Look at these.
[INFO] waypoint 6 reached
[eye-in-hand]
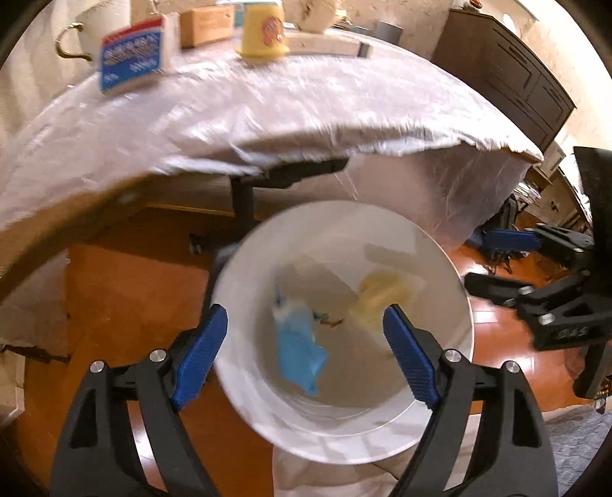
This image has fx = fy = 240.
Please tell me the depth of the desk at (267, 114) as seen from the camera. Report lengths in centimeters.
about 7.8 centimeters

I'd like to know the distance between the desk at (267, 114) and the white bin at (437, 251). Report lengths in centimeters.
about 23.4 centimeters

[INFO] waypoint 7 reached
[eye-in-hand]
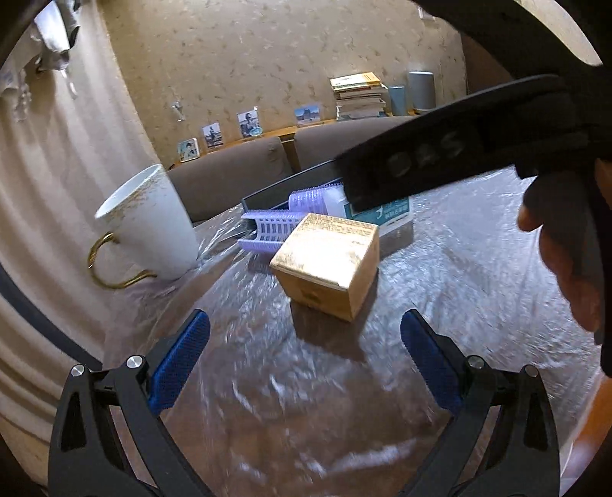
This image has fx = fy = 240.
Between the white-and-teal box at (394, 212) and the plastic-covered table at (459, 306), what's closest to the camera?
the plastic-covered table

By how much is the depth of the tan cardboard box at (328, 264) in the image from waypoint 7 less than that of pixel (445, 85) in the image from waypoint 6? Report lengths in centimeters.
3.3 centimeters

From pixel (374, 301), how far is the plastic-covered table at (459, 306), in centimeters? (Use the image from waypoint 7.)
about 6.9 centimeters

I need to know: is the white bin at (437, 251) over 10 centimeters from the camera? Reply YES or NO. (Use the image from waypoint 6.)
YES

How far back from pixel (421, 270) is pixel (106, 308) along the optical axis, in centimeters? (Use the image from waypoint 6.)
about 51.8 centimeters

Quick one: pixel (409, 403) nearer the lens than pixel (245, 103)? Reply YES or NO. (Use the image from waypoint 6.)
NO

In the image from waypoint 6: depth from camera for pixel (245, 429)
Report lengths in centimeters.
about 62.5 centimeters

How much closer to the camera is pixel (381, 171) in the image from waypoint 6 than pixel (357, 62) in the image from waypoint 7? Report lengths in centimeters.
36.7 centimeters

